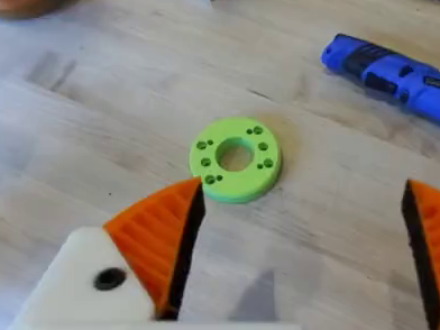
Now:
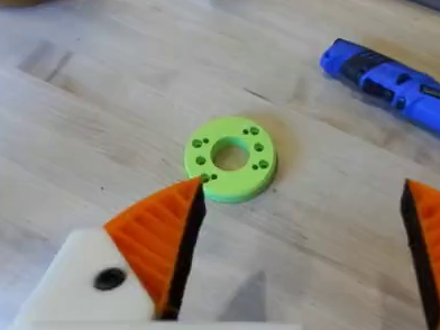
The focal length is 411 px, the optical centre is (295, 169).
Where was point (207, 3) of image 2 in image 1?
[207, 6]
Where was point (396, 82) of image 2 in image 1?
[399, 75]
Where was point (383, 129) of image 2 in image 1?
[387, 123]
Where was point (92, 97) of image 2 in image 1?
[97, 104]
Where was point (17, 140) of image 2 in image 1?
[25, 150]
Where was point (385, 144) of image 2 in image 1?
[390, 138]
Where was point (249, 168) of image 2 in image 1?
[254, 168]
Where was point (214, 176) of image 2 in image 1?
[220, 177]
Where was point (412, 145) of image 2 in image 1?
[418, 138]
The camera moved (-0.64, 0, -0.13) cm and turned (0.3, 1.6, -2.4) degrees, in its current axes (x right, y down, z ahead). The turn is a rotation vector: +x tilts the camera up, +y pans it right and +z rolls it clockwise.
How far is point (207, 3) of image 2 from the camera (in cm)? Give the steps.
Same point in image 1: (207, 6)
Lens distortion: small
With the camera's turn undone = (207, 6) rotated by (-0.3, -1.6, 2.4) degrees = (202, 4)
Shift in x = 202 − 207 = -5 px, too small to triangulate
Depth by eye ≈ 50.4 cm
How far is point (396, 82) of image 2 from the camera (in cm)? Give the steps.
Same point in image 1: (399, 75)
Lens distortion: small
With the camera's turn undone = (399, 75) rotated by (-0.3, -1.6, 2.4) degrees = (391, 82)
Shift in x = 391 − 396 = -5 px, too small to triangulate
Depth by eye ≈ 42.2 cm
